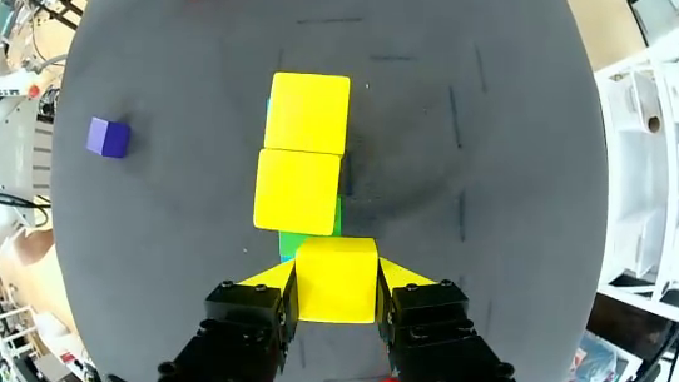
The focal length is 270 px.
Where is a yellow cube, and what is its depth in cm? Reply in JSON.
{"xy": [308, 105], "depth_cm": 9.5}
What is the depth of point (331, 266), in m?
0.092
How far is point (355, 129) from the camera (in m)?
0.185
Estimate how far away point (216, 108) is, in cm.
18.4
